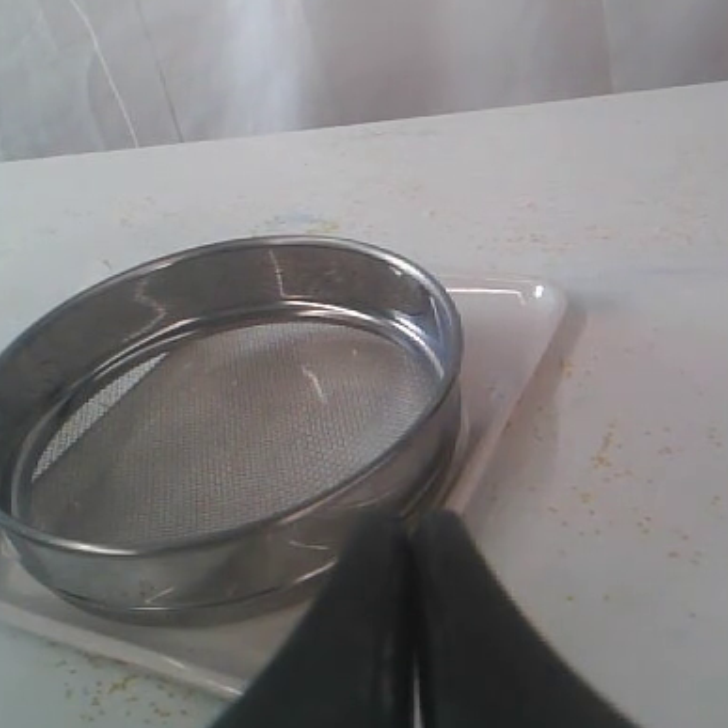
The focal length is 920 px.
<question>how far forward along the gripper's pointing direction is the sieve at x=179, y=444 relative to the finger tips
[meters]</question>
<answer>about 0.280 metres</answer>
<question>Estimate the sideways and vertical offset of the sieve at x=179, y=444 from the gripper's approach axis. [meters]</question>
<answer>left: 0.096 metres, then down: 0.121 metres</answer>
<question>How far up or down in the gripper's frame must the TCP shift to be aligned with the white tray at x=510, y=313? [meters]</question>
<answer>down: 0.079 metres</answer>
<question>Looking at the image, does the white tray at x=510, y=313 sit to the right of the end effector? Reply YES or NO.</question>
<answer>YES</answer>
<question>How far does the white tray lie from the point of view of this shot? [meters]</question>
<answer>about 0.468 metres</answer>
